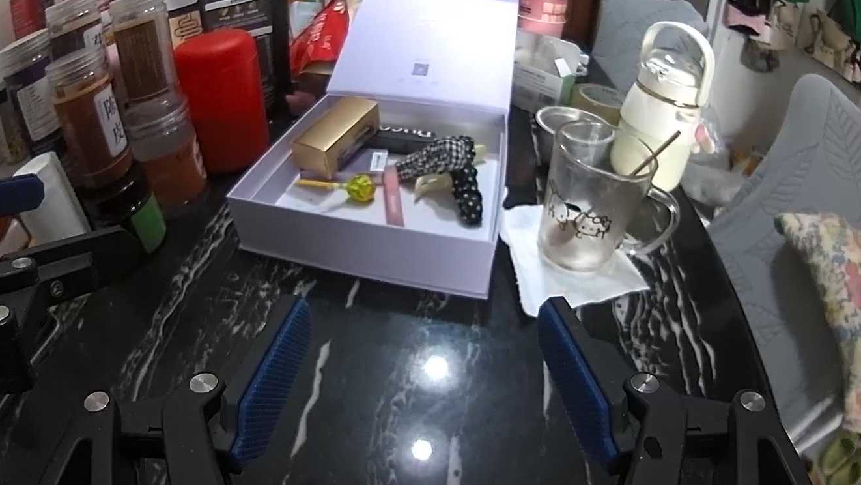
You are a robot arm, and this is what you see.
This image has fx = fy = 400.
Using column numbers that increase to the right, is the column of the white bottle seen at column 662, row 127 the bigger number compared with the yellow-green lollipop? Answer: Yes
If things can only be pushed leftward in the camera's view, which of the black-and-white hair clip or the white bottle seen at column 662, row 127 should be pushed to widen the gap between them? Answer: The black-and-white hair clip
